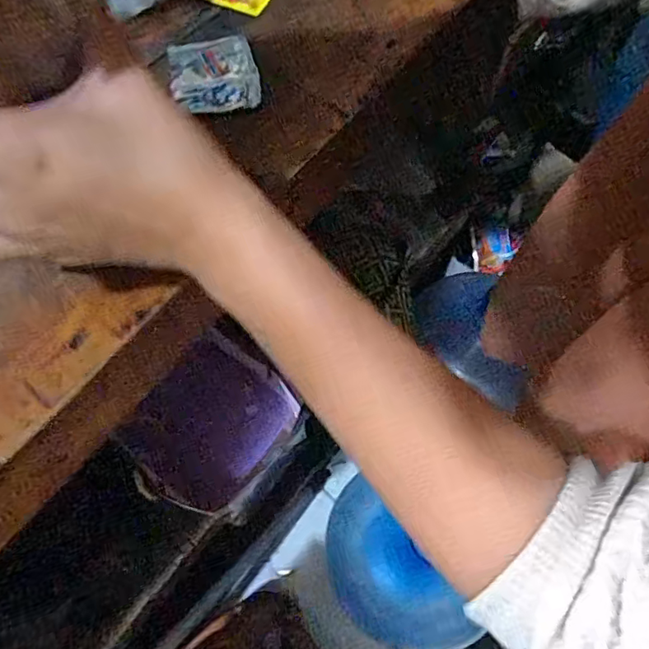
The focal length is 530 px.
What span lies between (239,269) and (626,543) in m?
0.17

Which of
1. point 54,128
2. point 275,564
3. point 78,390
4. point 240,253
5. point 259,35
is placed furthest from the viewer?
point 275,564

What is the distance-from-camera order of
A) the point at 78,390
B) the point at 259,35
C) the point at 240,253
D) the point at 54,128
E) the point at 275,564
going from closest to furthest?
1. the point at 54,128
2. the point at 240,253
3. the point at 78,390
4. the point at 259,35
5. the point at 275,564

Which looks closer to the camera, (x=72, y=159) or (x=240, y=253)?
(x=72, y=159)

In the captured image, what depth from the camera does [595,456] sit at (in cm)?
37.1

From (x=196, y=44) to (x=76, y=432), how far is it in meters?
0.28

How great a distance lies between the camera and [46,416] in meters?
0.27

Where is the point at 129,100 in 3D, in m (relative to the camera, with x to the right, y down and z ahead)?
(-0.072, -0.082, 0.195)

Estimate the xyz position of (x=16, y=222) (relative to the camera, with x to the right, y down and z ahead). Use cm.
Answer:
(-10.9, -3.6, 18.8)

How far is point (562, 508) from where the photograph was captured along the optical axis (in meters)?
0.20

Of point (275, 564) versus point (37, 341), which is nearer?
point (37, 341)

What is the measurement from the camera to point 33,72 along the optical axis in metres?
0.18

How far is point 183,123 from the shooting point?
19.8 centimetres

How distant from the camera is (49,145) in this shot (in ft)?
0.59

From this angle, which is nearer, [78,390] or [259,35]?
[78,390]

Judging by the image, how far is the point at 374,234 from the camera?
0.92m

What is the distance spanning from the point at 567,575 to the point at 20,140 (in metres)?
0.24

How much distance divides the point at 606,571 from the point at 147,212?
8.17 inches

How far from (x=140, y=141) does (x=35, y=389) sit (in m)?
0.16

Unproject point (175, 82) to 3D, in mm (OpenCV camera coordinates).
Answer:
(-102, -166, 364)

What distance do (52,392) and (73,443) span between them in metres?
0.04

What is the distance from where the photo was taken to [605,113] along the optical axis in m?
0.99

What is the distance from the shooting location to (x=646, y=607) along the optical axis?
171 mm
